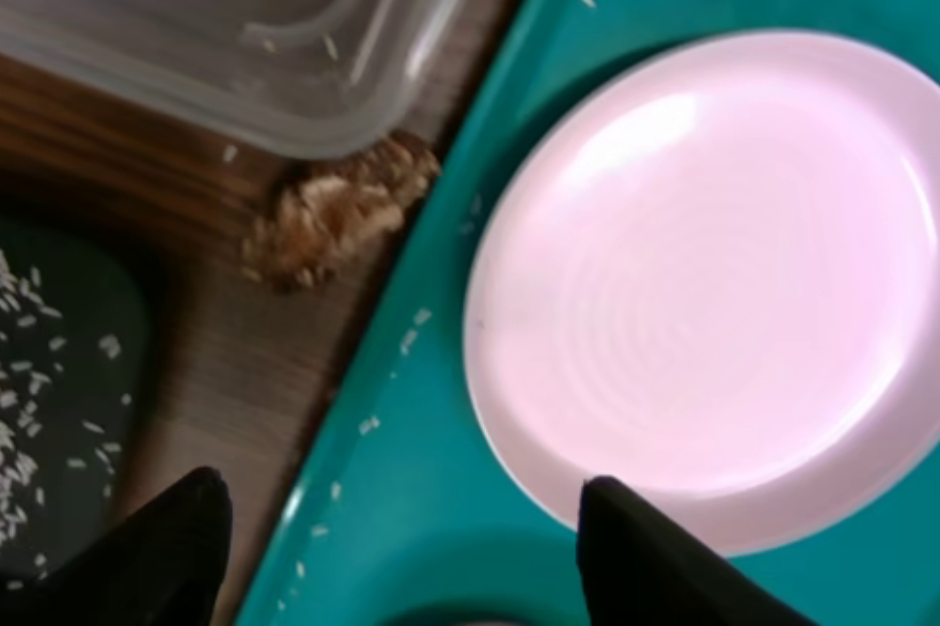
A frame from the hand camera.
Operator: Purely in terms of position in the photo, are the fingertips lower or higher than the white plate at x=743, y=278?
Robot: lower
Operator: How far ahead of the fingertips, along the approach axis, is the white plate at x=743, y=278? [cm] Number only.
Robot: 13.6
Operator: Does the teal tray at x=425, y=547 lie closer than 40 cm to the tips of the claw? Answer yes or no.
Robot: yes
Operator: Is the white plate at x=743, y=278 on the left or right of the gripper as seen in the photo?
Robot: right
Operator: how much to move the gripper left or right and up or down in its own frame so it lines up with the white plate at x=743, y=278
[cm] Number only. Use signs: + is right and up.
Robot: (12.4, -2.9)
